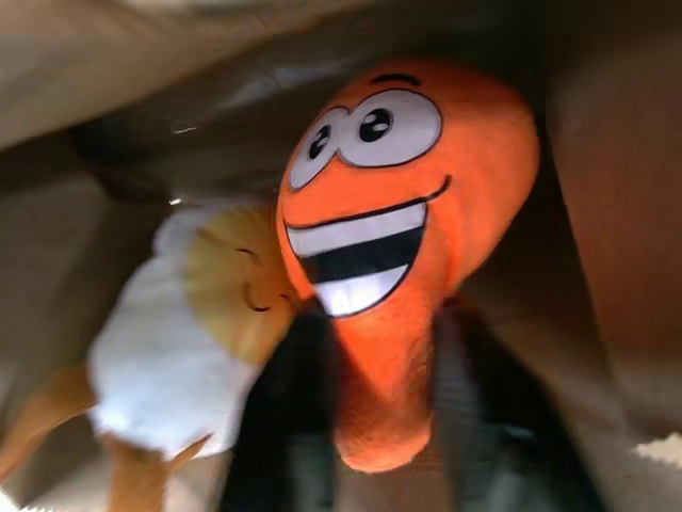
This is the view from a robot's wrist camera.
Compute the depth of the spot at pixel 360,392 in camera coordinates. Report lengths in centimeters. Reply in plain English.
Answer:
Measured from the camera, the spot at pixel 360,392 is 8.6 centimeters away.
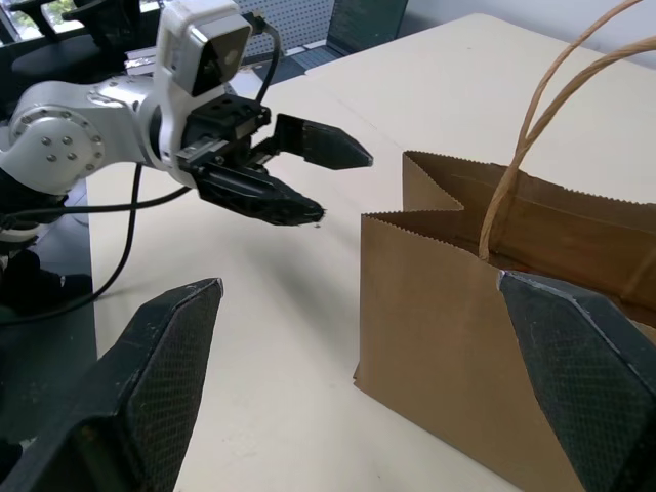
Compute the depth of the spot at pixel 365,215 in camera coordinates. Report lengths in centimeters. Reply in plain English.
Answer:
Measured from the camera, the spot at pixel 365,215 is 17.9 centimeters away.
